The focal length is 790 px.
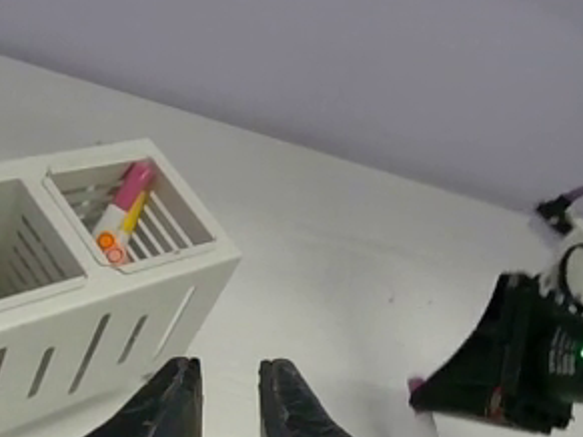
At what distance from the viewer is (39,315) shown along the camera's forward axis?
37.7 centimetres

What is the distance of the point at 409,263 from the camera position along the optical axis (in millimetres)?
769

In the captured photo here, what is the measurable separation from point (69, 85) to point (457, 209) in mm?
436

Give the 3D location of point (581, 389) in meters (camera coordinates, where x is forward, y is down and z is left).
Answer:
(0.481, 0.106, -0.178)

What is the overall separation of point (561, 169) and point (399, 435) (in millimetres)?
475

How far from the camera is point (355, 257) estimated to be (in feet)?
2.42

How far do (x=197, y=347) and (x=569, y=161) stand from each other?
56.4 cm

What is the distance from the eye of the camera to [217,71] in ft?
2.57

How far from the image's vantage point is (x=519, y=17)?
79.2 centimetres

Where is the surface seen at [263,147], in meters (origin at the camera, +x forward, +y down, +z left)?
(0.801, -0.070, 0.029)

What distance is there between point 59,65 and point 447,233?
0.43m

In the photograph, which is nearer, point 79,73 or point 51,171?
point 51,171

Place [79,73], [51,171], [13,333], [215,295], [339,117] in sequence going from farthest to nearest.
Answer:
[339,117], [79,73], [215,295], [51,171], [13,333]

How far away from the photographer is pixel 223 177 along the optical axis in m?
0.73

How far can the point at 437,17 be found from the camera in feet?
2.55

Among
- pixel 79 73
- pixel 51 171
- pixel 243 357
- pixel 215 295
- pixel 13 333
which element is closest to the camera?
pixel 13 333

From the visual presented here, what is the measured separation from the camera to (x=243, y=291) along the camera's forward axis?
63.5 cm

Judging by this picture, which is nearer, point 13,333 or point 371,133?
point 13,333

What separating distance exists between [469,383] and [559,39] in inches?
16.97

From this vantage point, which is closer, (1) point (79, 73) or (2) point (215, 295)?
(2) point (215, 295)

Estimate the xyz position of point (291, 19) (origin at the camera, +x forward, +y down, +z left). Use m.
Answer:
(0.756, -0.186, 0.001)

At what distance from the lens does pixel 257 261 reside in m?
0.67

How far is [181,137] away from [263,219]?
0.12m
